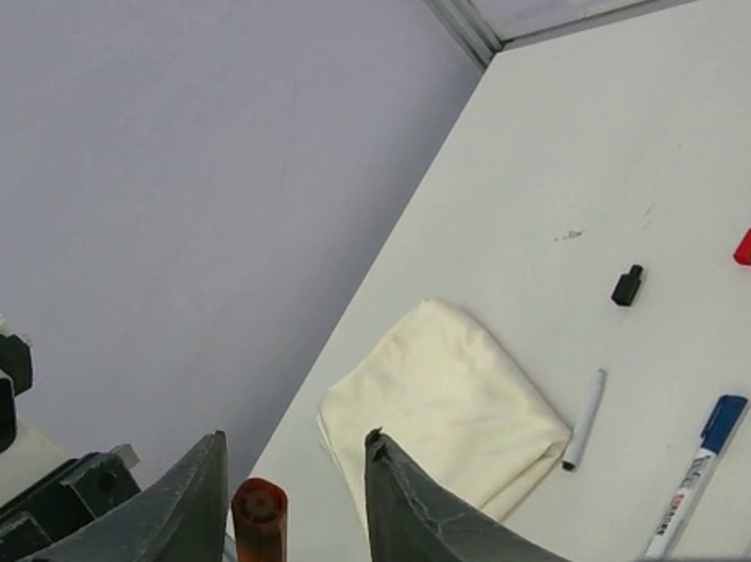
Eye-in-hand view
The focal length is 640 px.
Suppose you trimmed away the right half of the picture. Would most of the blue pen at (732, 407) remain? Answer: No
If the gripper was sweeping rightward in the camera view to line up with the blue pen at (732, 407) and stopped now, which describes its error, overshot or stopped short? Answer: Stopped short
